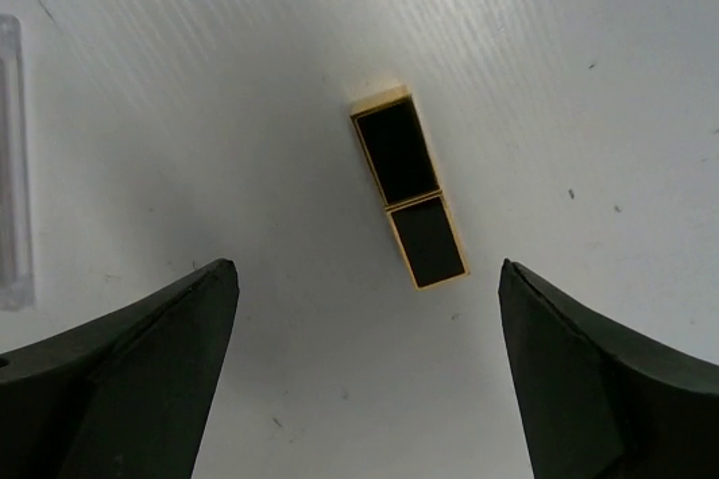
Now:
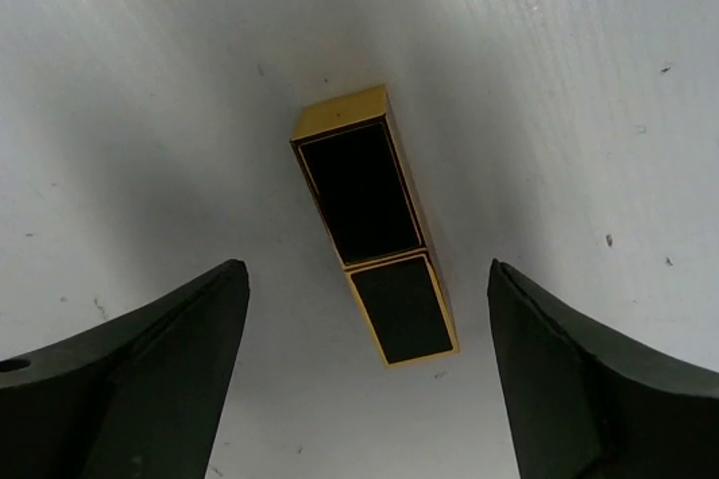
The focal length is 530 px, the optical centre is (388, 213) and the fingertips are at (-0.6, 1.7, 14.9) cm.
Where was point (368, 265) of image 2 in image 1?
[403, 204]
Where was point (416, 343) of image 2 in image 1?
[438, 267]
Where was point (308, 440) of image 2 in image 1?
[352, 384]
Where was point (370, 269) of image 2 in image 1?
[404, 208]
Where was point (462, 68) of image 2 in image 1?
[456, 70]
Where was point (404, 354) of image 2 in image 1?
[430, 278]
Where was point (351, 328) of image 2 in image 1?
[388, 259]
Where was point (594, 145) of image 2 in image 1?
[551, 122]
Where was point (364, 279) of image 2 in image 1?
[400, 217]
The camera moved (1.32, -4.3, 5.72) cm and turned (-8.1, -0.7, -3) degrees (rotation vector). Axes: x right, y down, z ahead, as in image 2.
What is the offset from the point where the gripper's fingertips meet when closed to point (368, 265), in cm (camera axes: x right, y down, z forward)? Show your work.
Match in image 1: (403, 204)
Lens distortion: small
Corrected for the turn = (403, 204) rotated by (8.1, 0.7, 3) degrees = (412, 129)
Parallax in y = 129 - 265 = -136 px
Pixels from centre = 129 - 213 = -84 px
Depth = (focal length * move down - pixels from centre * move ahead) / parallax = (530 * (-4.3) - (-84) * 5.72) / (-136) = (-2279 - (-480.48)) / (-136) = -1798.52 / (-136) = 13.2 cm
Right of the camera = (x - centre x) * depth / focal length = (368 - 388) * 13.2 / 530 = -0.5 cm
Down from the camera = (y - centre y) * depth / focal length = (265 - 213) * 13.2 / 530 = 1.3 cm
From the fingertips = (right, down, depth) - fingertips = (-0.5, 1.3, 13.2) - (-0.6, 1.7, 14.9) = (0.1, -0.4, -1.7) cm
Would closing now pinch that exact spot? maybe
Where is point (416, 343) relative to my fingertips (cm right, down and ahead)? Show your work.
Match in image 1: (438, 267)
Lens distortion: small
Corrected for the turn = (438, 267) rotated by (8.1, 0.7, 3) degrees = (443, 195)
Parallax in y = 195 - 343 = -148 px
Pixels from centre = 195 - 213 = -18 px
Depth = (focal length * move down - pixels from centre * move ahead) / parallax = (530 * (-4.3) - (-18) * 5.72) / (-148) = (-2279 - (-102.96)) / (-148) = -2176.04 / (-148) = 14.7 cm
Right of the camera = (x - centre x) * depth / focal length = (416 - 388) * 14.7 / 530 = 0.8 cm
Down from the camera = (y - centre y) * depth / focal length = (343 - 213) * 14.7 / 530 = 3.6 cm
From the fingertips = (right, down, depth) - fingertips = (0.8, 3.6, 14.7) - (-0.6, 1.7, 14.9) = (1.4, 1.9, -0.2) cm
Would closing now pinch that exact spot? maybe
